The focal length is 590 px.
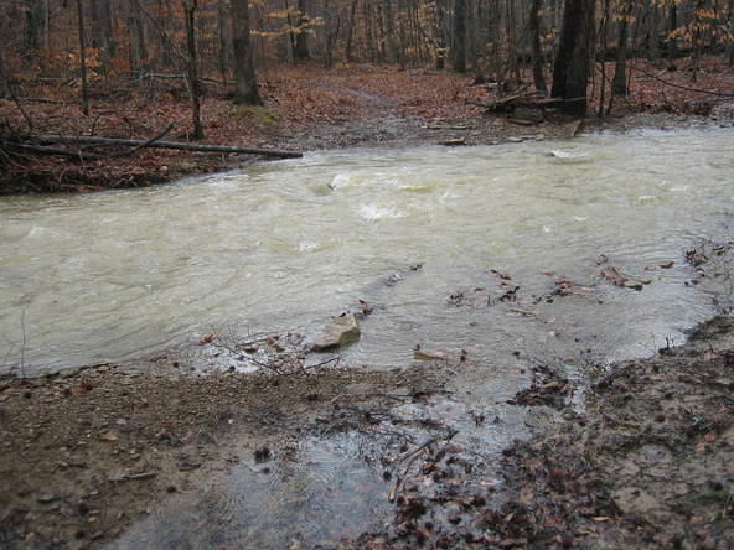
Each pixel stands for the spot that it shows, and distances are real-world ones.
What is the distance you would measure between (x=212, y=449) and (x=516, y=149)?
10.6 meters

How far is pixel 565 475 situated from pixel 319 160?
1013 centimetres

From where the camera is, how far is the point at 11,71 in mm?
18708

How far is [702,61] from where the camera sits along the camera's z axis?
26.0 meters

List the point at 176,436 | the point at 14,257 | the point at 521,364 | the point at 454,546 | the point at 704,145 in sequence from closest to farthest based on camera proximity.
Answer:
the point at 454,546
the point at 176,436
the point at 521,364
the point at 14,257
the point at 704,145

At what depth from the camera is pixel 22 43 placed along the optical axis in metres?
21.8

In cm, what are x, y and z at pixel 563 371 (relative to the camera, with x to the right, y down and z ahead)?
(139, 68, 414)

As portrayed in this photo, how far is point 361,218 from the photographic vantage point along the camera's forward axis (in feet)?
27.5

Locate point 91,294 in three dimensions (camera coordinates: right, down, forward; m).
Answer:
(-2.82, 0.20, 6.05)

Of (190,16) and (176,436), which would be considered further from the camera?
(190,16)

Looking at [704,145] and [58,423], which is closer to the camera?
[58,423]

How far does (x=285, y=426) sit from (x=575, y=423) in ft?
5.79

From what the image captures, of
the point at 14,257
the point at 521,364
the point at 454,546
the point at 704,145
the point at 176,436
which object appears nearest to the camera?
the point at 454,546

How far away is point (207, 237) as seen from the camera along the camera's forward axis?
7779mm

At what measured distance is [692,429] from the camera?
318cm

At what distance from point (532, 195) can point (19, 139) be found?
346 inches

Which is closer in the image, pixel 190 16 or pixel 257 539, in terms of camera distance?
pixel 257 539

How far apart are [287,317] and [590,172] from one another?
6845 millimetres

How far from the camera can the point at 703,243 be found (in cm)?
665

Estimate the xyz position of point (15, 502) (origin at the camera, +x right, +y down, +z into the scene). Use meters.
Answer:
(-1.79, 1.16, 3.02)

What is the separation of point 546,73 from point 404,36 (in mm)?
13344

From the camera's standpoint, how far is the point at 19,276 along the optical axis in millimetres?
6499

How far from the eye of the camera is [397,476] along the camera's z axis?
3.13 metres
